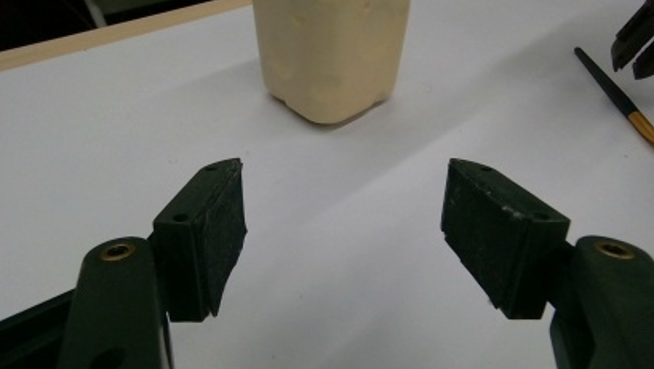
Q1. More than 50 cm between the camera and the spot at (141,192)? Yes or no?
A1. No.

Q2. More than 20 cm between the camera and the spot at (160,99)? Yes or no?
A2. Yes.

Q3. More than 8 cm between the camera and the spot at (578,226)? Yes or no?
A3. Yes.

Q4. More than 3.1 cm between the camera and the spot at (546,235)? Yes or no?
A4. Yes.

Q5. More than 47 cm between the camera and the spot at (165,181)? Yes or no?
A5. No.

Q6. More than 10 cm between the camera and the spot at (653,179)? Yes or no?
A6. Yes.

